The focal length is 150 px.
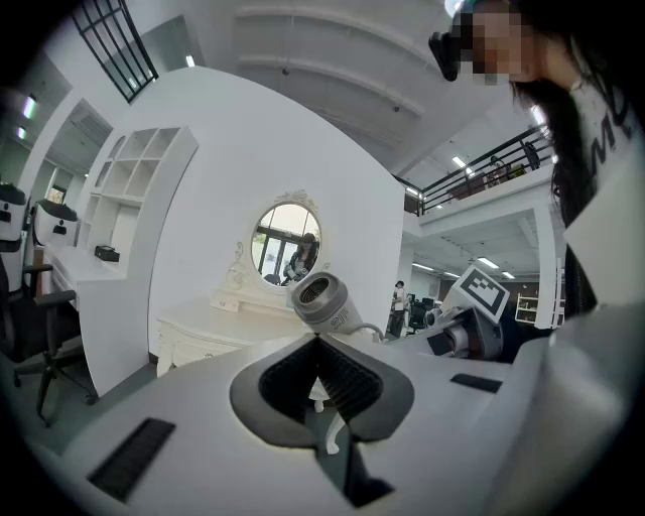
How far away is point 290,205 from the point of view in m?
1.008

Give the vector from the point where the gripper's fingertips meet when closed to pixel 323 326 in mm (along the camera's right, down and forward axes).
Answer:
(-5, 28, 59)

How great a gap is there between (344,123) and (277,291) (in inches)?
193.22

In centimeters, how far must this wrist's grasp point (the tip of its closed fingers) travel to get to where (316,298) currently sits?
6.4

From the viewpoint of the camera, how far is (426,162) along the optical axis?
3788 mm

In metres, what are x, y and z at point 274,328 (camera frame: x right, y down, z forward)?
(-0.236, 0.368, 0.725)

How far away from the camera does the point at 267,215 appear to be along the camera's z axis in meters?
0.970

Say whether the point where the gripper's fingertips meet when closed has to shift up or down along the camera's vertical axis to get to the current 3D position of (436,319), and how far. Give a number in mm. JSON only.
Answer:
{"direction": "down", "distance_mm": 27}

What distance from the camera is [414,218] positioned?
3121 millimetres

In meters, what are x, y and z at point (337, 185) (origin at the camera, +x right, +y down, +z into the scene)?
(0.126, -0.540, 1.089)

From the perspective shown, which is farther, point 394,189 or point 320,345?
point 394,189

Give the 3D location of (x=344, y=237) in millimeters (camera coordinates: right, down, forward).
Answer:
(168, -139, 1063)

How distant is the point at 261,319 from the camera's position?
78.2 cm

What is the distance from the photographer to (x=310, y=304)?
0.171m

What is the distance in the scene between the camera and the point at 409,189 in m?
3.476

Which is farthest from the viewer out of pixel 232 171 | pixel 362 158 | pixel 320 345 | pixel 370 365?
pixel 362 158

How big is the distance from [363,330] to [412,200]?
169.14 inches

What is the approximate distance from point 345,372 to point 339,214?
1.071 metres

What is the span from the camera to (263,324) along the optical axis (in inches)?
29.06

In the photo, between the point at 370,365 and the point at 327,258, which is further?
the point at 327,258

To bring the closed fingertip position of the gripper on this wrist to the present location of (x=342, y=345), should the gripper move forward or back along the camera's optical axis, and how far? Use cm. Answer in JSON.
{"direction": "back", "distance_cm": 2.6}

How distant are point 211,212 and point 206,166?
1.355 feet

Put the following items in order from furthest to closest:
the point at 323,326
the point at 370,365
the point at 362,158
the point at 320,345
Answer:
1. the point at 362,158
2. the point at 323,326
3. the point at 320,345
4. the point at 370,365

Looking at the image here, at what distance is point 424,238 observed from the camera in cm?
308.5

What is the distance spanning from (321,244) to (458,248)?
13.783 feet

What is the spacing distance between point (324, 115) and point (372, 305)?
4.969 m

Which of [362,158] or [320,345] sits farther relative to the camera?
[362,158]
